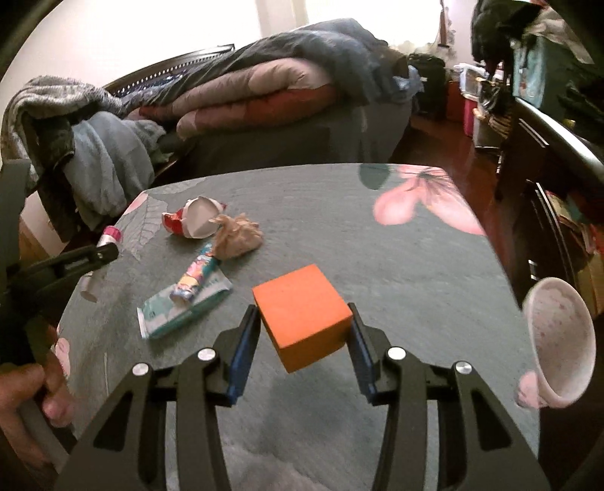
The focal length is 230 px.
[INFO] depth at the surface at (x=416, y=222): 227 mm
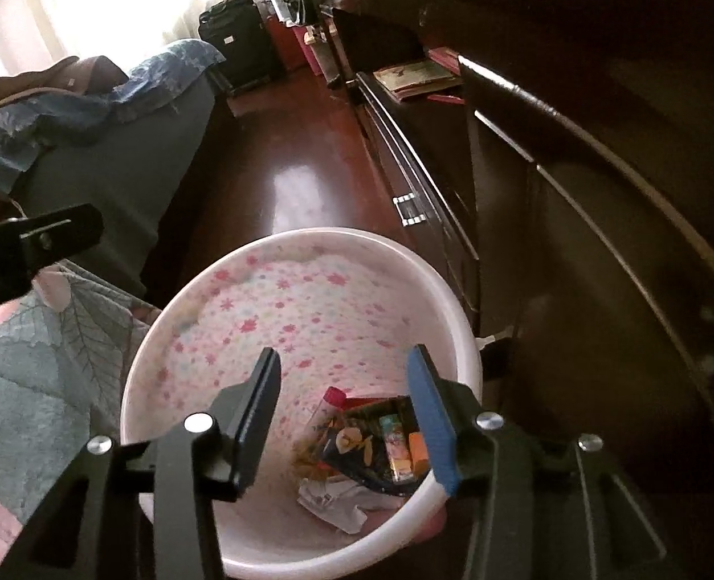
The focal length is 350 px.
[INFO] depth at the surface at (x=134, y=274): 758 mm
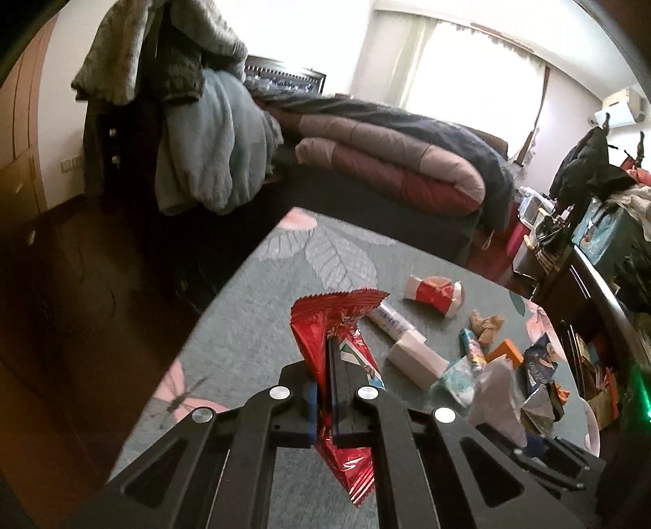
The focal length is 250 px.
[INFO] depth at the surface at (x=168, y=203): 447 mm
